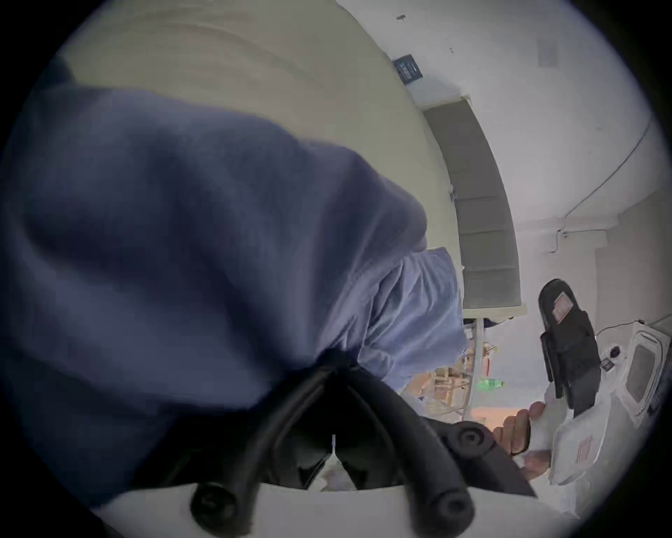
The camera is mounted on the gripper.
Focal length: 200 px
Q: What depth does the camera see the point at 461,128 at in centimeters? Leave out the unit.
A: 72.6
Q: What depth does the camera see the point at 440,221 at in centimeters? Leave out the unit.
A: 49.0
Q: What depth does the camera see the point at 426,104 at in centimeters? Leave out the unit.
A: 83.6
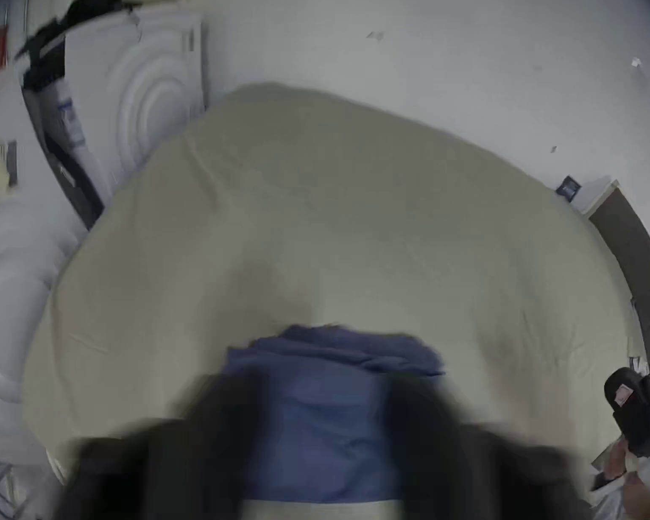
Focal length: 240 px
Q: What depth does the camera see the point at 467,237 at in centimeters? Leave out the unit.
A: 42.7
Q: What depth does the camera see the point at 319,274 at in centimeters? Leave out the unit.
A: 32.2
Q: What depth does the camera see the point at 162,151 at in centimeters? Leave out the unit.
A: 42.5
